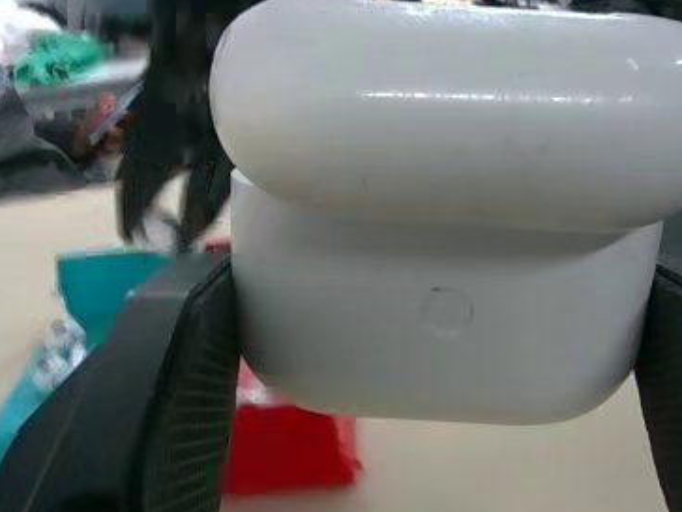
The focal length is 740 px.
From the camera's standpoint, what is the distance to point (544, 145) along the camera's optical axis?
0.068m

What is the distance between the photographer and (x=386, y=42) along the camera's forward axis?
7.3 centimetres

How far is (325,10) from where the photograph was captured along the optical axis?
0.077m

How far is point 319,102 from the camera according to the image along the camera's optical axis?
7.1 centimetres

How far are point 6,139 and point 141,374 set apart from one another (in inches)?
38.37

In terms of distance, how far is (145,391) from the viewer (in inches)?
2.69

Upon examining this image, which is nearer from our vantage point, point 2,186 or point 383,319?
point 383,319

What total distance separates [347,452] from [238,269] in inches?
7.52

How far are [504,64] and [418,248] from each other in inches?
0.86

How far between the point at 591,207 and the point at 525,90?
13 millimetres

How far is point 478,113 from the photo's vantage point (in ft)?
0.226

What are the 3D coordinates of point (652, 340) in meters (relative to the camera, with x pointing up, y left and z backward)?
(-0.011, -0.039, -0.091)

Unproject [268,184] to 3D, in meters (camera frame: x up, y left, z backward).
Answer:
(0.007, 0.007, -0.078)

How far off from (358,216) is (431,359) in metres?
0.019

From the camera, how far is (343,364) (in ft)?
0.288

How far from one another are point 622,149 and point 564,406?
33 millimetres

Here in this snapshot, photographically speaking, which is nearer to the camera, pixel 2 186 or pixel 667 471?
pixel 667 471

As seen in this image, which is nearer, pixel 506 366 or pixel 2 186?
pixel 506 366

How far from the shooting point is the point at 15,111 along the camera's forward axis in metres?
0.979

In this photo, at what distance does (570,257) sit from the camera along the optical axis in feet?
0.259

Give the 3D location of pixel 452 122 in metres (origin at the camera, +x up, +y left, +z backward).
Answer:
(0.013, -0.010, -0.069)
